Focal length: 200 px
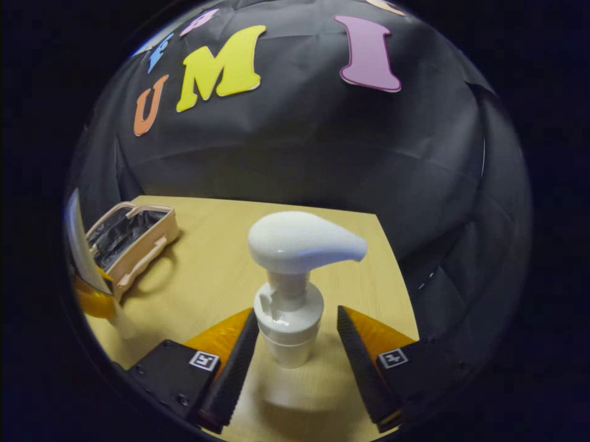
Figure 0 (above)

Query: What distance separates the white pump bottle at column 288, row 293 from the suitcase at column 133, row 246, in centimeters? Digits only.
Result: 35.6
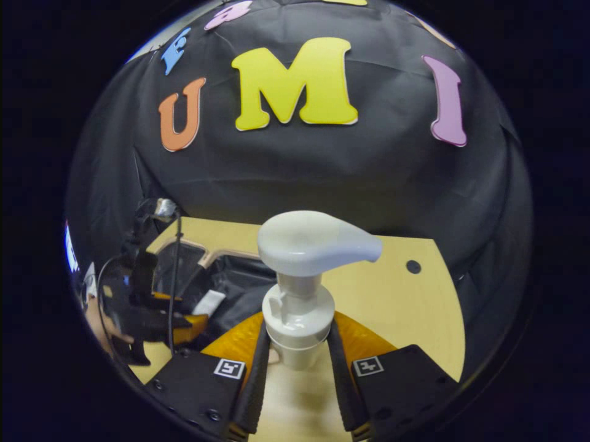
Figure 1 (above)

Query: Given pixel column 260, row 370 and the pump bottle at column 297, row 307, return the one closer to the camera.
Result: pixel column 260, row 370
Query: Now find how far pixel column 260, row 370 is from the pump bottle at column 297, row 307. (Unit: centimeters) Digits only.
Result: 4.7
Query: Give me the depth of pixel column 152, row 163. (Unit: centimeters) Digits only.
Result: 79.0
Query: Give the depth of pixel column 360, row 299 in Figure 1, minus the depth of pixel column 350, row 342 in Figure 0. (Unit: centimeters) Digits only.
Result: 29.7
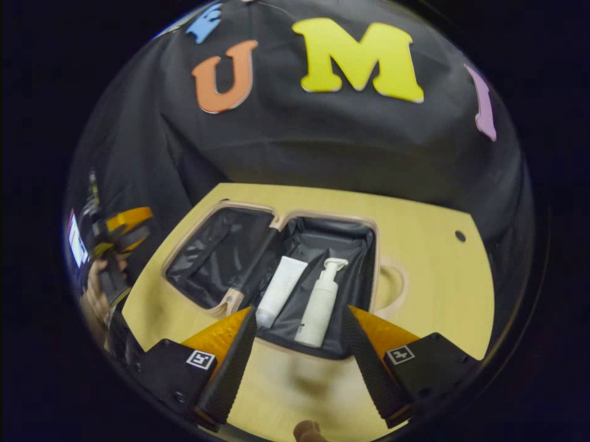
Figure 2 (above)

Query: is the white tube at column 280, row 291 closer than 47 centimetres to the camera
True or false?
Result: true
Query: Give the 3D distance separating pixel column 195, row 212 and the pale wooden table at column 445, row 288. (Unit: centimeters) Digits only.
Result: 86.3
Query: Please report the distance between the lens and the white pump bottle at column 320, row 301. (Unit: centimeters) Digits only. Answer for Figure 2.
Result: 32.6
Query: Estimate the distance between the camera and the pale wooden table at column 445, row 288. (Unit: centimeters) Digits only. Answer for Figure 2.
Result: 30.4
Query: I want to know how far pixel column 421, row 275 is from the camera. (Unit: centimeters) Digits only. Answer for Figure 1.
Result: 42.7
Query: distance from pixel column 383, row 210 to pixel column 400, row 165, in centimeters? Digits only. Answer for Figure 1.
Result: 16.6
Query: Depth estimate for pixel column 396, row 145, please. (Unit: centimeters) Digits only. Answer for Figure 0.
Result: 42.5
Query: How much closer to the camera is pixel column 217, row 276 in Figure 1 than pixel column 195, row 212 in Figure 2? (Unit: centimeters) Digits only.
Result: 24.2
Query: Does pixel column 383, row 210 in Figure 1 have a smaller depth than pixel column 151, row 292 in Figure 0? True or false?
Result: false
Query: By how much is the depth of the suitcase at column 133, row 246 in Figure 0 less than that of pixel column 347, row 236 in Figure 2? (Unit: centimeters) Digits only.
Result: 16.7
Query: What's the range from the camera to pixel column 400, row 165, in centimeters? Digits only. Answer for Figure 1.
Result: 45.1
